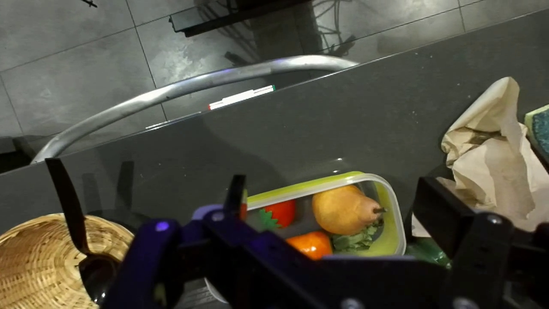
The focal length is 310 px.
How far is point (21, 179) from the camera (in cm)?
43.0
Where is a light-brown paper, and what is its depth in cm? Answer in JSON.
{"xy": [500, 174], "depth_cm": 34.6}
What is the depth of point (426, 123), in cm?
40.4
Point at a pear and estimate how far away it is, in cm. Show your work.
Location: (344, 207)
Edge pixels: (341, 186), (353, 234)
Span in the image = √((353 - 341)² + (234 - 186)²) = 49 px
Physical span ≈ 5.4 cm
Distance from the camera = focal length × physical span / span in the image = 310 × 5.4 / 49 = 34.2 cm
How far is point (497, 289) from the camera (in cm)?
7.4
